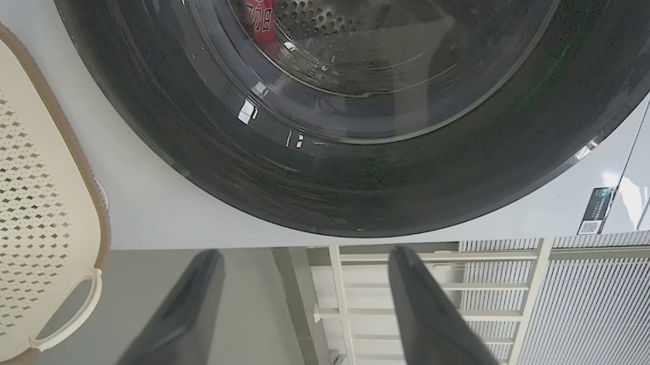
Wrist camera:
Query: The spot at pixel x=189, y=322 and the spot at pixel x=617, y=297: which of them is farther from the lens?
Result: The spot at pixel x=617, y=297.
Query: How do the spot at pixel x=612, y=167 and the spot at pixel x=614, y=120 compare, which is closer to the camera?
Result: The spot at pixel x=614, y=120.
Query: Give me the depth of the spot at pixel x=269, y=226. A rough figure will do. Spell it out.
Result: Fifty-two centimetres.
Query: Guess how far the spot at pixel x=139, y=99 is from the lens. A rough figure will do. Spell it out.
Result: Thirty-eight centimetres.
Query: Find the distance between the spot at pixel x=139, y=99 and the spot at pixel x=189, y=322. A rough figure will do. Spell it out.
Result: Thirty-five centimetres.
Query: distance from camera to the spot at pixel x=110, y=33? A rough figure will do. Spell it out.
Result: Thirty-five centimetres.
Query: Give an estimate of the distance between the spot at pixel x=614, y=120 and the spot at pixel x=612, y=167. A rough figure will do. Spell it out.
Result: Eleven centimetres.
